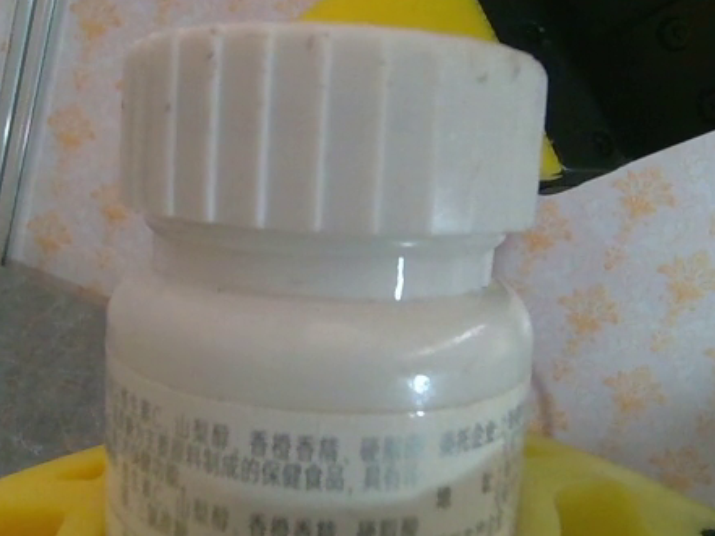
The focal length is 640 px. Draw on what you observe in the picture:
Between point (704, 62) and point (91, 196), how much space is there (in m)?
0.663

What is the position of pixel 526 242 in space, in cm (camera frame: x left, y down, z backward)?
(-16.1, -2.6, -63.2)

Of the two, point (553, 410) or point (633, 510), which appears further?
point (553, 410)

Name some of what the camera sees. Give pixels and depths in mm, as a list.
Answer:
- cream-white pill bottle (323, 368): 47 mm

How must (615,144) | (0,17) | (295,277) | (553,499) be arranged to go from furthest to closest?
(0,17) > (615,144) > (553,499) > (295,277)

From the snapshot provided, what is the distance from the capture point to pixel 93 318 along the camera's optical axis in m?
0.619

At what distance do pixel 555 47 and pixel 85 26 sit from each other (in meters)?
0.627

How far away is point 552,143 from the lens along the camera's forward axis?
122mm

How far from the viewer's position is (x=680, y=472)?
67.5 cm

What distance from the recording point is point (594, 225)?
2.036 feet

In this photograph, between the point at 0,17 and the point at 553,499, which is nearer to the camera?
the point at 553,499

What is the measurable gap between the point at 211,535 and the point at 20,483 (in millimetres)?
35

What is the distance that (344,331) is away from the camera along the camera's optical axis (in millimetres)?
48

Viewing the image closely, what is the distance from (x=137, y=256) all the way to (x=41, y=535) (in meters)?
0.655

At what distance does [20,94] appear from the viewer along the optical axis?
631 mm

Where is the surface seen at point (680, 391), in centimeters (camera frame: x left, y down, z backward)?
(-31.0, 11.8, -65.3)

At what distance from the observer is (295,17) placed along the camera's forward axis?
600 millimetres

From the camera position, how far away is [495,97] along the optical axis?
0.050 metres
